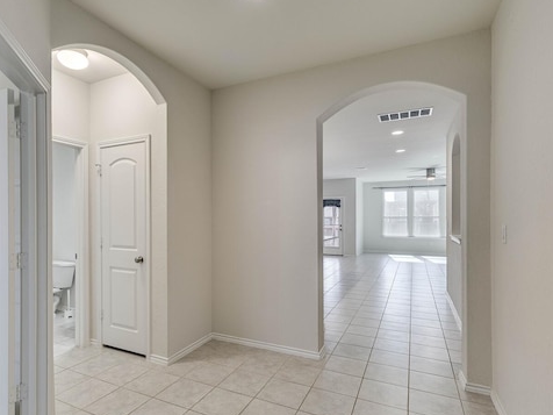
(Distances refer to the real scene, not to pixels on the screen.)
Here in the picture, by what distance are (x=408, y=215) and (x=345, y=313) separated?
8498 millimetres

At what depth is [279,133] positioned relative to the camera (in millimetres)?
3195

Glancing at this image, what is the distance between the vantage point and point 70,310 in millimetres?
3961

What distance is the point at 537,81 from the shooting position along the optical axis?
1.68 metres

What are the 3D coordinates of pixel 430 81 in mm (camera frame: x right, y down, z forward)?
(1252, -1028, 2720)

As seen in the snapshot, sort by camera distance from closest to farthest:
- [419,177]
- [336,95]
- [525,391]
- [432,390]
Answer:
1. [525,391]
2. [432,390]
3. [336,95]
4. [419,177]

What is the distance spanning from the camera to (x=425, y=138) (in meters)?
6.07

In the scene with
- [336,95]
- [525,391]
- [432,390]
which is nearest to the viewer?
[525,391]

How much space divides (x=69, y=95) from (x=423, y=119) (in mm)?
4751

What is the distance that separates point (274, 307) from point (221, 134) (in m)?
1.99

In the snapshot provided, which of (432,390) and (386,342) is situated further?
(386,342)

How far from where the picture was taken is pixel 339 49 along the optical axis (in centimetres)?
280

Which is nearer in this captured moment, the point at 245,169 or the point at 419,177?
the point at 245,169

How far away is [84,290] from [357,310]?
370 centimetres

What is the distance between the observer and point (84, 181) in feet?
10.4

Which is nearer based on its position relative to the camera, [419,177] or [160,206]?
[160,206]

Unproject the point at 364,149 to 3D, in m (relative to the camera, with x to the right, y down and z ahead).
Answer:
(1.84, -1.22, 6.84)

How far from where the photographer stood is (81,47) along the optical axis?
208cm

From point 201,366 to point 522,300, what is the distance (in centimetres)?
246

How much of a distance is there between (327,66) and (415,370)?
293cm

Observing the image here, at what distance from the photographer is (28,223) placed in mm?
1649

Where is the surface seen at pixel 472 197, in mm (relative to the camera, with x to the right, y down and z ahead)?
(1499, -72, 2535)

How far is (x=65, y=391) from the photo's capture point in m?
2.24
